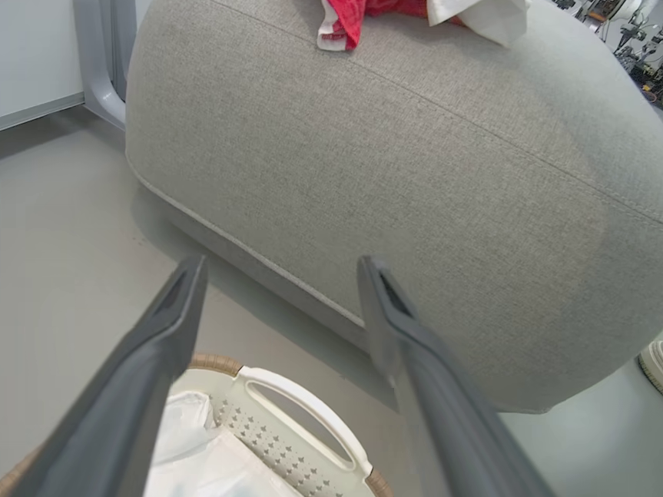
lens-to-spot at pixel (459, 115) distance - 29 cm
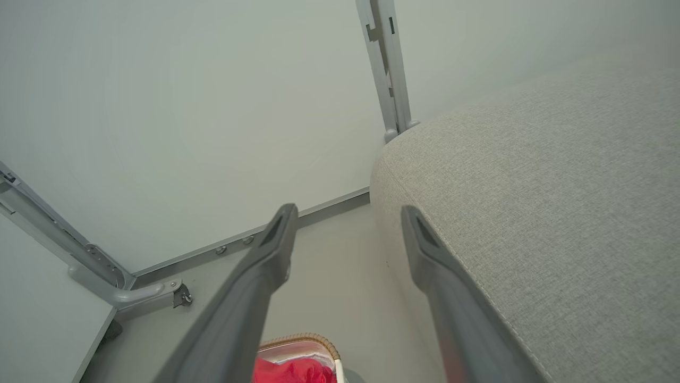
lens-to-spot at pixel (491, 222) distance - 25 cm
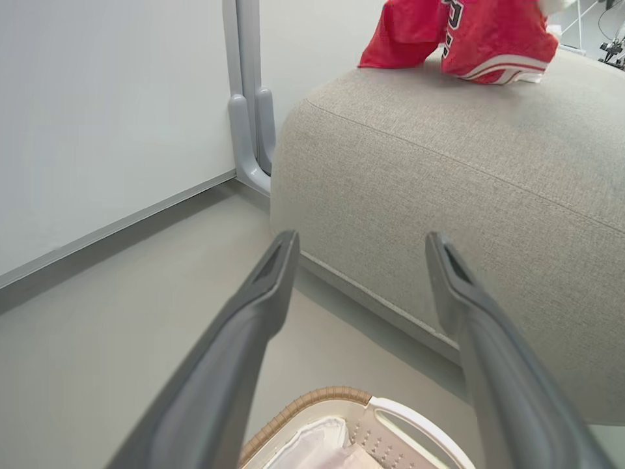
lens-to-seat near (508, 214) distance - 28 cm
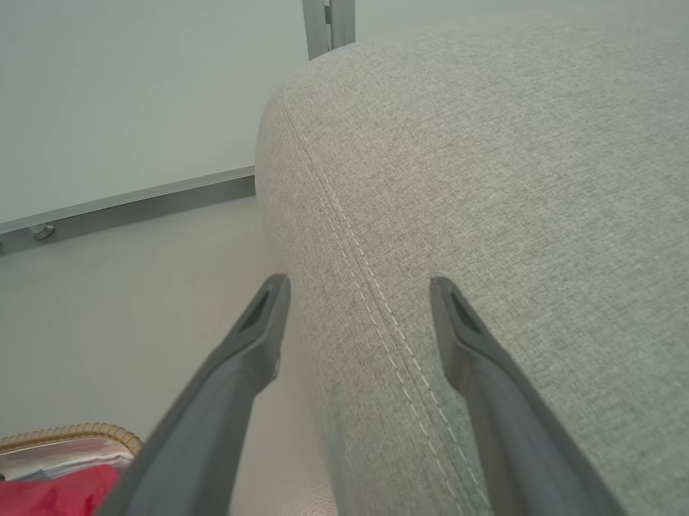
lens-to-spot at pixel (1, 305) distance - 57 cm
